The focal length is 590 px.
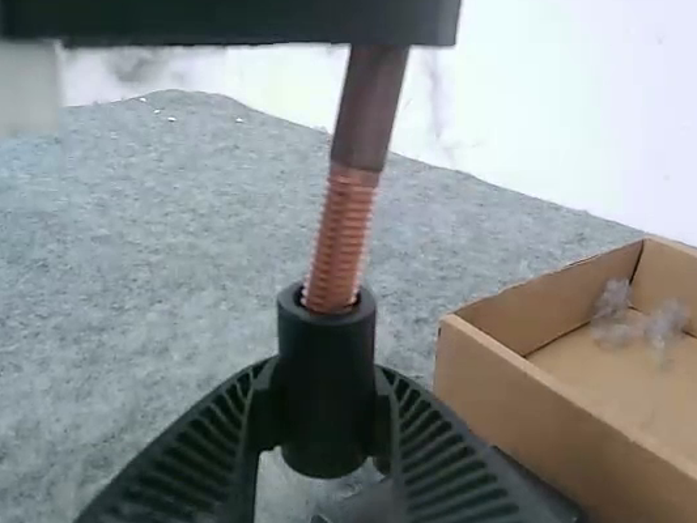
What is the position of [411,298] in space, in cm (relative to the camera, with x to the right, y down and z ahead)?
(3.5, 2.1, 32.7)

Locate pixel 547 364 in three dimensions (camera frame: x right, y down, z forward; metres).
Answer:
(0.094, 0.048, 0.276)

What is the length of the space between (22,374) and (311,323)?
190 millimetres

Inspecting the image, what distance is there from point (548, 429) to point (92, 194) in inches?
13.70

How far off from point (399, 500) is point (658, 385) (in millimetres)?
223

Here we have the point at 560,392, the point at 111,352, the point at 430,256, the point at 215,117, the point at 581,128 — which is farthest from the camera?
the point at 215,117

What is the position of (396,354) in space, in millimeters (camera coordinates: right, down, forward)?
(23, 45, 281)

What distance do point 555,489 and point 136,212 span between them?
0.308 meters

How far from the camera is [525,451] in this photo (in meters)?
0.206

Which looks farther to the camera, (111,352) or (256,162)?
(256,162)

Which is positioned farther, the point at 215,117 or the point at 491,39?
the point at 215,117

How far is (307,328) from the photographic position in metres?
0.107

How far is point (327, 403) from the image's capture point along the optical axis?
0.113 meters

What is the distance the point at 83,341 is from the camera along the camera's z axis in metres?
0.266

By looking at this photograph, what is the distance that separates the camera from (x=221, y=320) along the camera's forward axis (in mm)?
288

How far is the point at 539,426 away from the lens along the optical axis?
19.7 centimetres

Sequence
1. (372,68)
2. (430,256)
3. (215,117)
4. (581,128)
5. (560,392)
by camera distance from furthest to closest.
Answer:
(215,117) → (581,128) → (430,256) → (560,392) → (372,68)

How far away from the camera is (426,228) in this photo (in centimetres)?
41.6

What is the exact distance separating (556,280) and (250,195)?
0.242m

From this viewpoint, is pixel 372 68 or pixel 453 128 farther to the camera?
pixel 453 128

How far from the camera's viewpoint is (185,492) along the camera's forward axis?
0.290 feet

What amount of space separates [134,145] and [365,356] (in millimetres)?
472

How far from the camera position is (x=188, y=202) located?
416 millimetres
